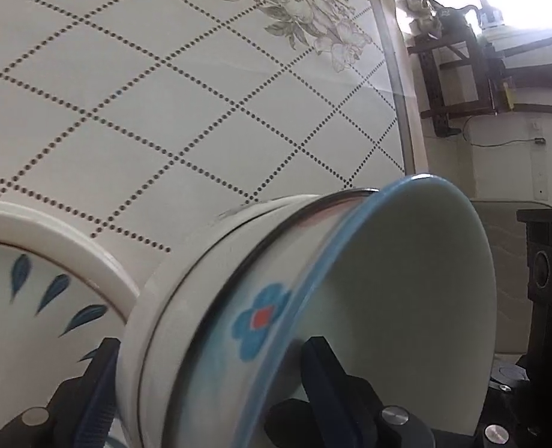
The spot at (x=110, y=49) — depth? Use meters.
Maybe 0.198 meters.
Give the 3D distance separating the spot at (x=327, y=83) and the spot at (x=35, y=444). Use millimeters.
About 327 millimeters, straight-line.
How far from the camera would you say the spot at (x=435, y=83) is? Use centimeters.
Looks like 186.3 centimeters.
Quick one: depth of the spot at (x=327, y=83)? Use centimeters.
31.5 centimeters.
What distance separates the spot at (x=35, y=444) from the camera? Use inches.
It's 2.2 inches away.
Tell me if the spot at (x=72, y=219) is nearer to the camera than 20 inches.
yes
